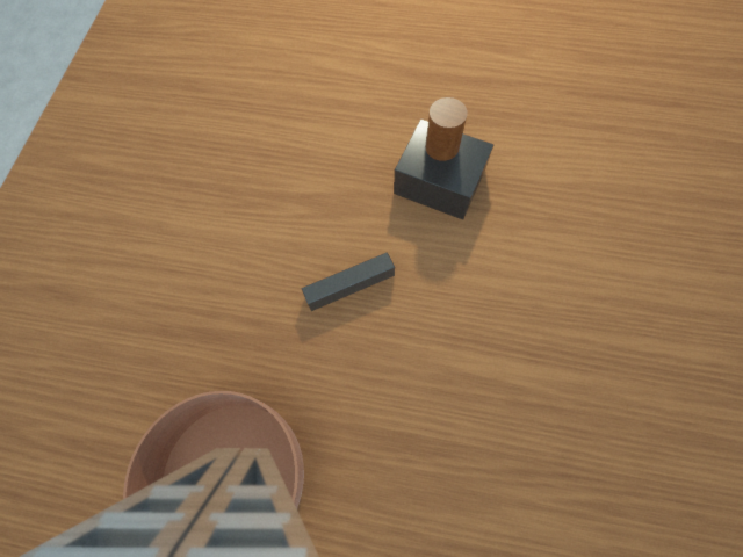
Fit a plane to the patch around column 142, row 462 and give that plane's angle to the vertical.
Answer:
Approximately 2°
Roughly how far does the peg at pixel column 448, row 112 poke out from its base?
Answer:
Approximately 39 mm
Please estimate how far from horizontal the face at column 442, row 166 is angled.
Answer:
Approximately 2°
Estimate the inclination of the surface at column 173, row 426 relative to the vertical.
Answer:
Approximately 5°
